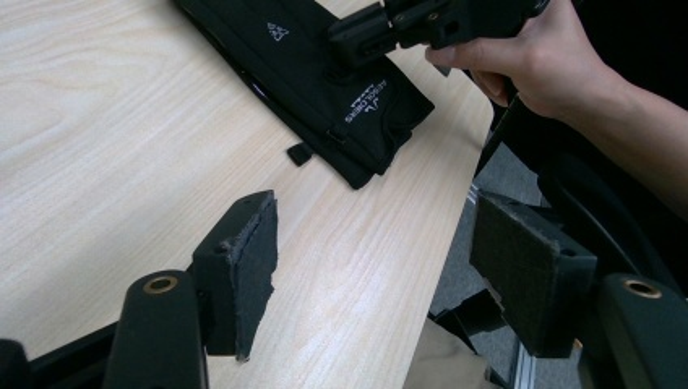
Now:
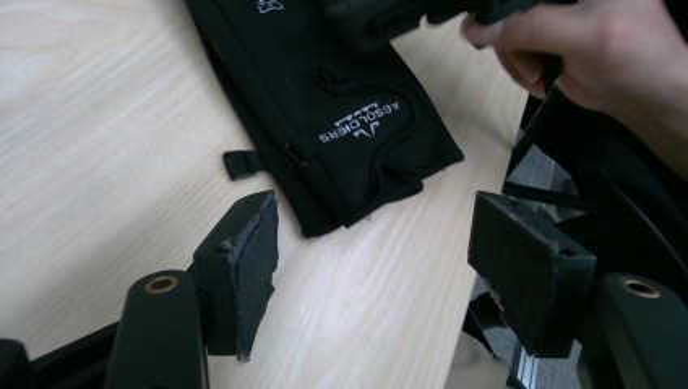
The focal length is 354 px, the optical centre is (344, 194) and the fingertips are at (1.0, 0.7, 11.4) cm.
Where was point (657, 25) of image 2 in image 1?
[576, 52]
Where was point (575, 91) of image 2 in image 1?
[529, 102]
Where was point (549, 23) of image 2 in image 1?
[488, 50]
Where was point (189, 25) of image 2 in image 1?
[212, 56]
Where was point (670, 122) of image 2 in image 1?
[603, 126]
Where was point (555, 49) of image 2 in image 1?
[495, 69]
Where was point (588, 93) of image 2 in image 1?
[536, 103]
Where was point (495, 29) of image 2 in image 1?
[450, 54]
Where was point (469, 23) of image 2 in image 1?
[430, 49]
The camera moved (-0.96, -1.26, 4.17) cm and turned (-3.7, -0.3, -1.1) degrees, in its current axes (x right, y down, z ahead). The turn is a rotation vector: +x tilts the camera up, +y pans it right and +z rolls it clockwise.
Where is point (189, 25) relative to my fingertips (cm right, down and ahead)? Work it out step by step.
Same point in image 1: (212, 56)
Lens distortion: too large to triangulate
Estimated depth ≈ 17.8 cm
Right of the camera = (x - centre x) × depth / focal length = (189 - 344) × 17.8 / 354 = -7.8 cm
Down from the camera = (y - centre y) × depth / focal length = (25 - 194) × 17.8 / 354 = -8.5 cm
Offset = (right, down, depth) - fingertips = (-7.8, -8.5, 17.8) - (1.0, 0.7, 11.4) = (-8.8, -9.2, 6.4) cm
If I closed now, would that point be between the fingertips? no
